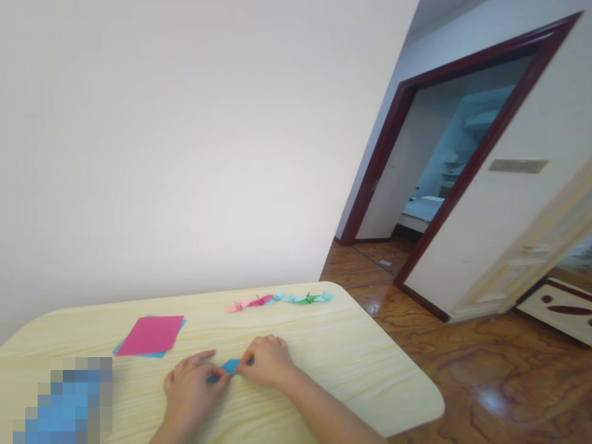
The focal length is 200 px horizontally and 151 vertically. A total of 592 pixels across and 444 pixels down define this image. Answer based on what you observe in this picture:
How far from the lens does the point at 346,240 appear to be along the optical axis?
253.3 cm

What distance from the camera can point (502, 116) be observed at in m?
1.25

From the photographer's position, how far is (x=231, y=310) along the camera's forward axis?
0.48m

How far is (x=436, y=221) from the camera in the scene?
154.6 cm

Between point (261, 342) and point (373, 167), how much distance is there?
7.278 ft

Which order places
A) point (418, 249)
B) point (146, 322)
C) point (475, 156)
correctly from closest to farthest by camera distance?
1. point (146, 322)
2. point (475, 156)
3. point (418, 249)

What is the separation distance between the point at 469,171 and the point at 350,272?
1.29 metres

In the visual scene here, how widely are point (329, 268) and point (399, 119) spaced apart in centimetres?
196.6

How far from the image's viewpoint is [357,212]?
7.792 feet

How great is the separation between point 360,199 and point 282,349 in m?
2.17

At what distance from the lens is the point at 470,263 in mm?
1373

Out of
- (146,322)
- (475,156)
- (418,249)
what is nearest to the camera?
(146,322)

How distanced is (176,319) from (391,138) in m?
2.46

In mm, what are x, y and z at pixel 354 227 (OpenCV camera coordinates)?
(674, 101, 2444)

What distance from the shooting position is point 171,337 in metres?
0.39

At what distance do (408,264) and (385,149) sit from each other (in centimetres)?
144.5

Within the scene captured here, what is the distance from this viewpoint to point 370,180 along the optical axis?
86.20 inches

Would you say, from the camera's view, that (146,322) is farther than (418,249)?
No

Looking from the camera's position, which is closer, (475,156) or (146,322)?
(146,322)

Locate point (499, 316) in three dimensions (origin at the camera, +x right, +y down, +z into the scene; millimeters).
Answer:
(1362, 862, 1496)

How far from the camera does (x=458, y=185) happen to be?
1453mm

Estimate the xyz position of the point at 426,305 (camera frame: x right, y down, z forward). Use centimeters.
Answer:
(92.3, 80.3, 152.5)
